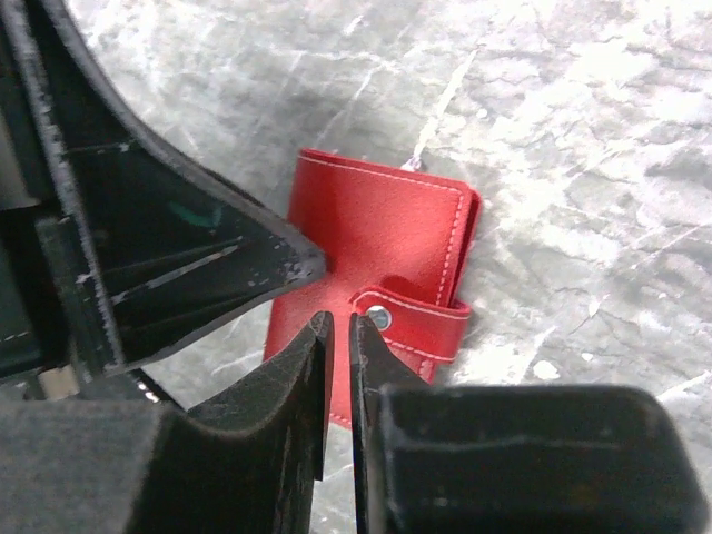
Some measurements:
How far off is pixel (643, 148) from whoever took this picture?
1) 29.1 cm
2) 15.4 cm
2

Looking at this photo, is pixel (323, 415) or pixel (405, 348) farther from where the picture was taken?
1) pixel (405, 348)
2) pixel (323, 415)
1

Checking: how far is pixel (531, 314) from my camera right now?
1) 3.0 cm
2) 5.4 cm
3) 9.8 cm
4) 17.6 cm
4

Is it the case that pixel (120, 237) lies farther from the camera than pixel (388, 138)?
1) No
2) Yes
1

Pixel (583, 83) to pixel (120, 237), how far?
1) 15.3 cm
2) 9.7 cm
1

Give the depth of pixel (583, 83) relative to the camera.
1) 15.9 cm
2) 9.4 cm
1

